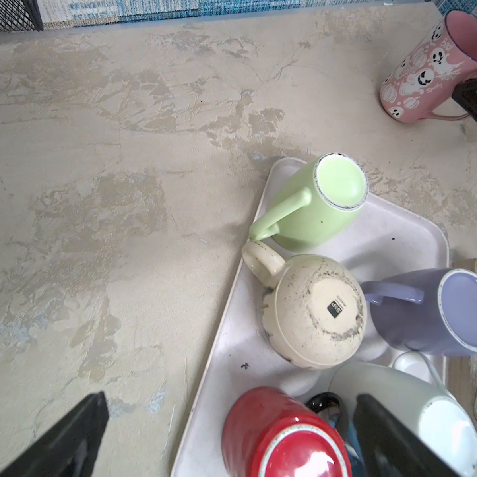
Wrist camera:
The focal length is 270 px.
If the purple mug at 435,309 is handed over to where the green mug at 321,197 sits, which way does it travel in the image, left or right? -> left
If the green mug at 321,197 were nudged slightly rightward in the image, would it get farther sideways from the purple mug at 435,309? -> no
